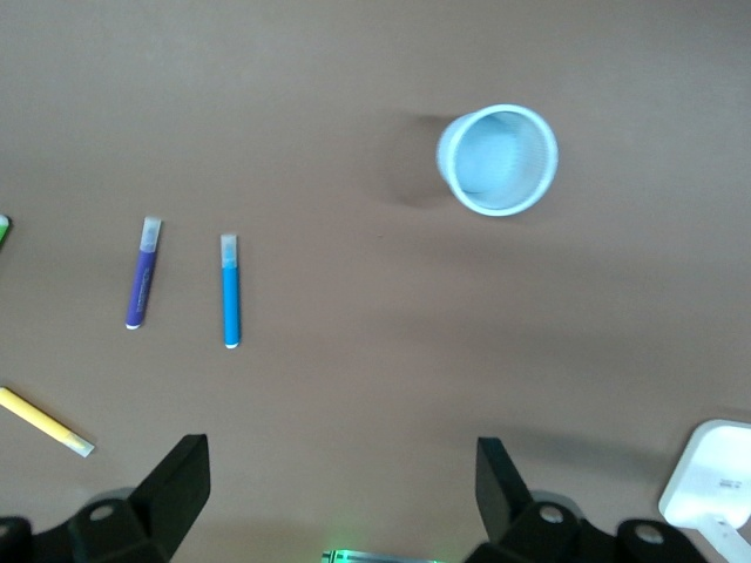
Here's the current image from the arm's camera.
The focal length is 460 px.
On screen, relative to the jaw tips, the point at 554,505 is lower.
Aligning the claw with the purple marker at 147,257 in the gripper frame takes 23.3 cm to the left and 5.0 cm up.
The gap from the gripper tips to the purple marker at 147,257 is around 40.6 cm.
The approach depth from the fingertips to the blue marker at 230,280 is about 33.8 cm.
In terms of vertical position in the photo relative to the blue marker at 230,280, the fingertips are further down.
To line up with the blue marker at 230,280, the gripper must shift left.
